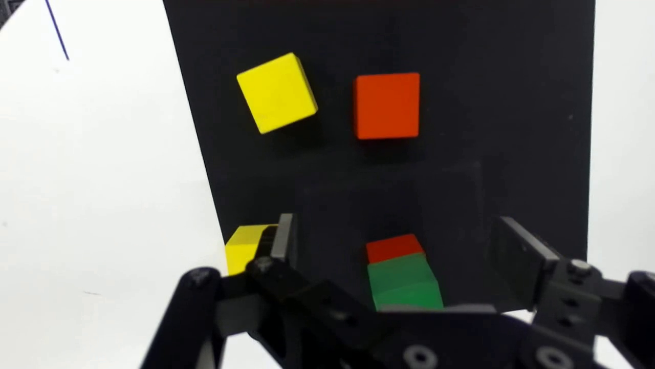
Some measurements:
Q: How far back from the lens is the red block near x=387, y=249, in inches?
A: about 13.9 inches
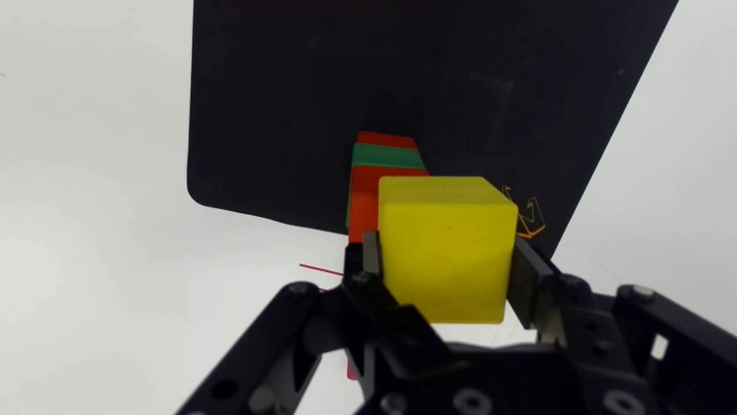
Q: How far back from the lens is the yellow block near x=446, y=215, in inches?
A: about 6.0 inches
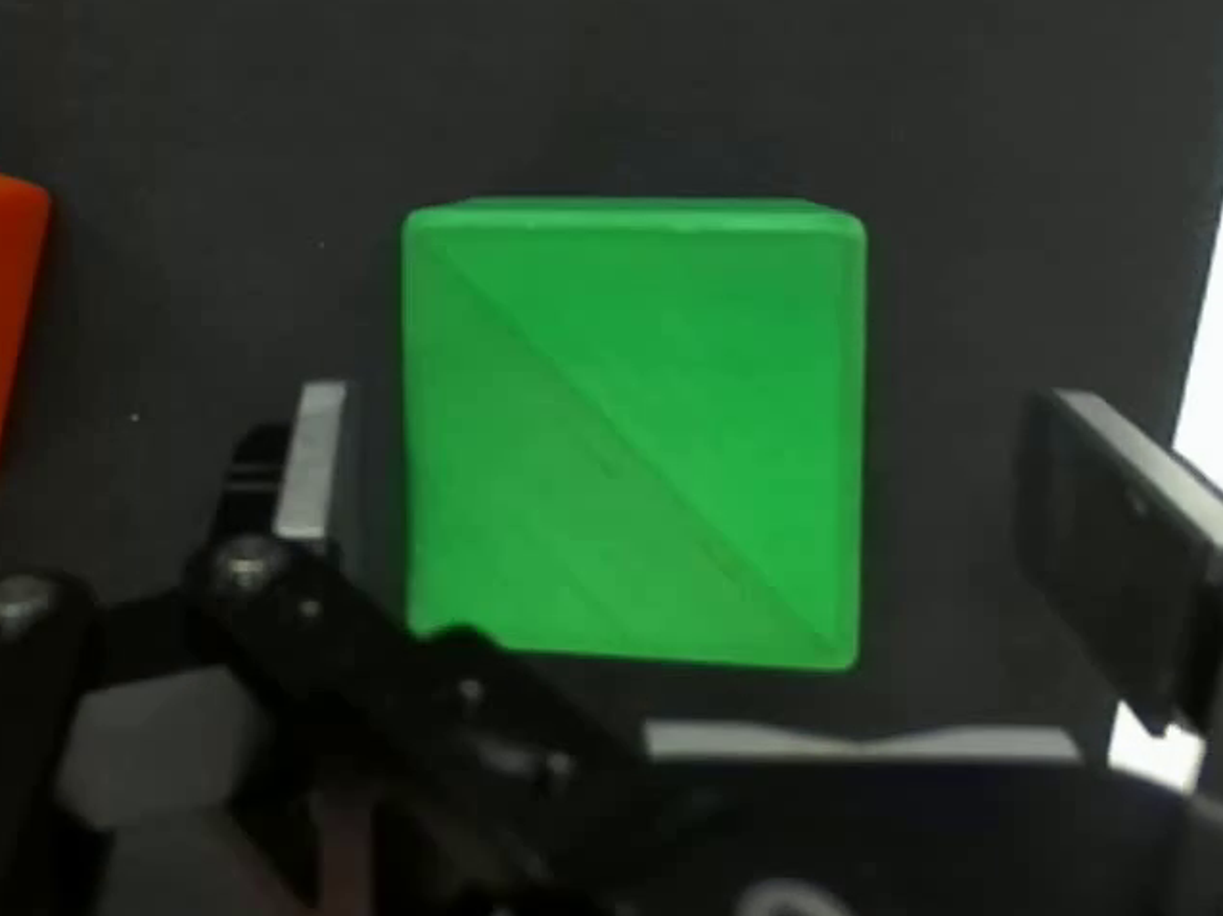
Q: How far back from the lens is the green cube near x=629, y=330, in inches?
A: about 6.1 inches
